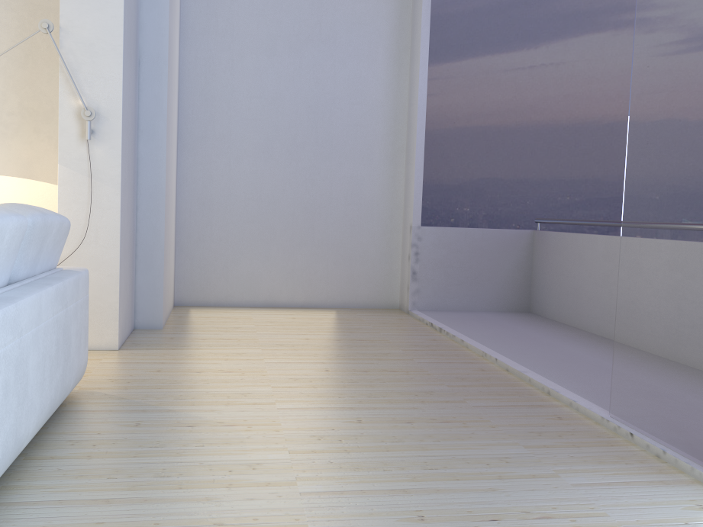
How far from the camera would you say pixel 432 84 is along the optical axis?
9.68m

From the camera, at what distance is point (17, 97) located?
4441mm

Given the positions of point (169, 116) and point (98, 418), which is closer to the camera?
point (98, 418)

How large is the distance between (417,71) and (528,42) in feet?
11.6

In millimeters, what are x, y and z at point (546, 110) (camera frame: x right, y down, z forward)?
(2478, -1947, 8622)

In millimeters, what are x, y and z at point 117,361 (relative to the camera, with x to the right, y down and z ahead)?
(-1290, 543, 3716)

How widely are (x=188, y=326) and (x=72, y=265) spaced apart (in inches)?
45.8

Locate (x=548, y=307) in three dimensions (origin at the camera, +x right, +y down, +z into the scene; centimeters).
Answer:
(168, 38, 582)

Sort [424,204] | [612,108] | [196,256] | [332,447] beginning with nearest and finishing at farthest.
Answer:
[332,447]
[196,256]
[612,108]
[424,204]

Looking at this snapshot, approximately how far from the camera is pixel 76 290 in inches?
109

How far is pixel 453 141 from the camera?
31.2ft

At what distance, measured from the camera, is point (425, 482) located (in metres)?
2.22

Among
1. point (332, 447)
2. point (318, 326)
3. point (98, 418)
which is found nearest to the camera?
point (332, 447)

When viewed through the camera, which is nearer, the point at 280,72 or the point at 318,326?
the point at 318,326

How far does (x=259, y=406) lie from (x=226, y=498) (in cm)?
97

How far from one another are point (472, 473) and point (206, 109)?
4.38 metres

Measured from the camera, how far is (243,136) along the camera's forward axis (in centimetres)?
589

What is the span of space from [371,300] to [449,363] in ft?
7.37

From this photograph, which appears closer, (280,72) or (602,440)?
(602,440)

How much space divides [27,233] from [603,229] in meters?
7.20

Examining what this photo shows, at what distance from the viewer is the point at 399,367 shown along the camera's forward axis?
3855mm

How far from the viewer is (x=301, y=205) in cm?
604

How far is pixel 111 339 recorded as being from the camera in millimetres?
3991
